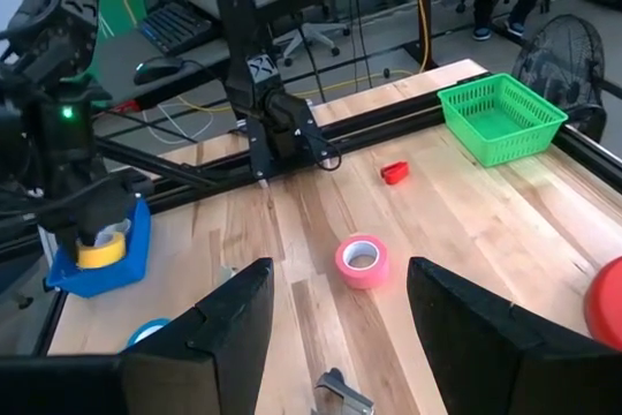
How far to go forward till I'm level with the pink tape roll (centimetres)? Around 31.1 cm.
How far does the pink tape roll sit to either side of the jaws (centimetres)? Right by 5.1 cm.
